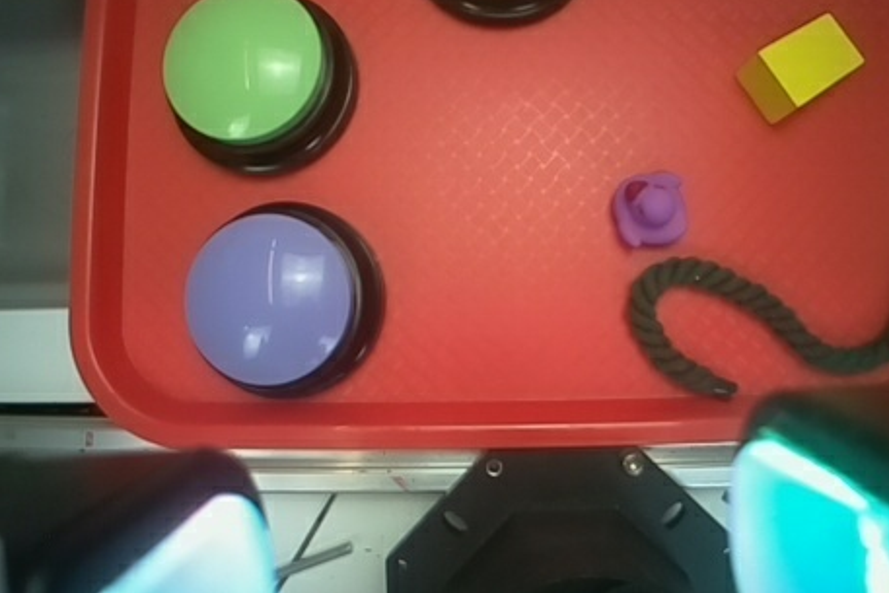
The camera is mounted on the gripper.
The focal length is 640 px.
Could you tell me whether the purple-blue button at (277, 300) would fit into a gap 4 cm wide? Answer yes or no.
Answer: no
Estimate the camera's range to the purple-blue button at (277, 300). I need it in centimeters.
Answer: 25.2 cm
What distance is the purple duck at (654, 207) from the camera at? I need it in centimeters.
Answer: 28.0 cm
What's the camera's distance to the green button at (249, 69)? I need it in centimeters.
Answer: 26.8 cm
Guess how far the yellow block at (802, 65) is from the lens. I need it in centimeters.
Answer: 28.8 cm
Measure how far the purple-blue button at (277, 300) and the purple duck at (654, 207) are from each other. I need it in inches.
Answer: 6.4 in
